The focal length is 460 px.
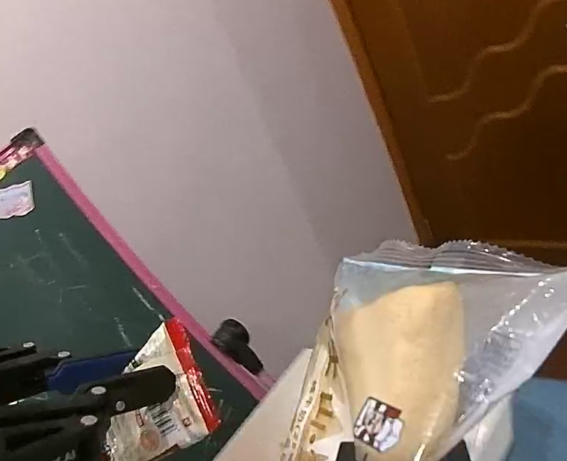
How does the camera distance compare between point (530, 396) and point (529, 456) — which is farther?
point (530, 396)

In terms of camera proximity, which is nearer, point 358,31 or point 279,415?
point 279,415

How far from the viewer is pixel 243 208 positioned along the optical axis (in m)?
1.146

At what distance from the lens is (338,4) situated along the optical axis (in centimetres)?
137.2

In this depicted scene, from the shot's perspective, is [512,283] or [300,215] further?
[300,215]

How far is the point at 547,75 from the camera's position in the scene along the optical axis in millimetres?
1085

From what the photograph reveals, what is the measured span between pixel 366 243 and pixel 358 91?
0.513 metres

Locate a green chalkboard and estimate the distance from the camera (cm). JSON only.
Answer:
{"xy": [86, 284], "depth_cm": 68.6}

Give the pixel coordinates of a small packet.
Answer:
(160, 411)

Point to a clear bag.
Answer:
[437,359]

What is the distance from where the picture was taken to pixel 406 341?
130mm

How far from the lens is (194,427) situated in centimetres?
24.7

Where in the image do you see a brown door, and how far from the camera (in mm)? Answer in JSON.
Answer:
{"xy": [512, 42], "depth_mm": 1107}

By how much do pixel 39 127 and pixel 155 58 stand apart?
1.006 ft

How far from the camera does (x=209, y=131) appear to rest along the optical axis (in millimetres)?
1085

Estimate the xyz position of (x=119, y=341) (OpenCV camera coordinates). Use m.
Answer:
(-0.266, 0.159, 0.683)

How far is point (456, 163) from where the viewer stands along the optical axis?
1440mm

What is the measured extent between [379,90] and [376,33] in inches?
8.00

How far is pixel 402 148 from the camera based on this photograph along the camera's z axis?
1543mm

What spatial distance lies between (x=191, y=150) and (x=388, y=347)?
977mm

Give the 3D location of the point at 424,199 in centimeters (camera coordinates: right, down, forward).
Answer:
(50.0, -11.9, 159.5)
